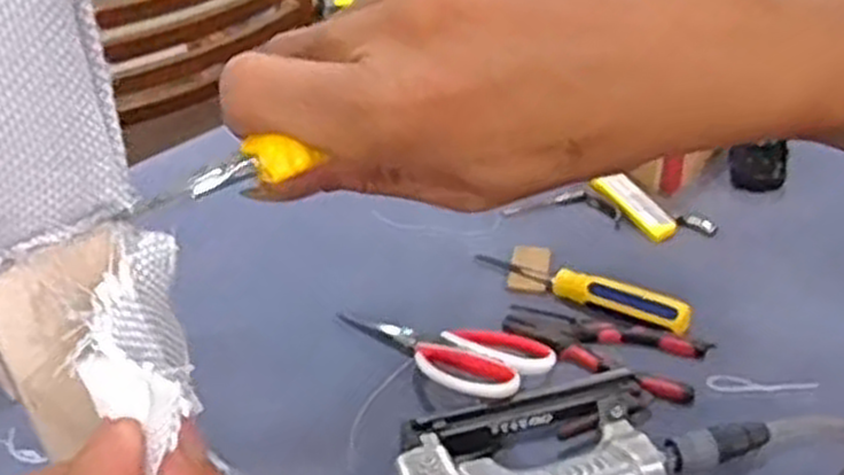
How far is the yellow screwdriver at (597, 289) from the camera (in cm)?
76.2
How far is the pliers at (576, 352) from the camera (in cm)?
71.3
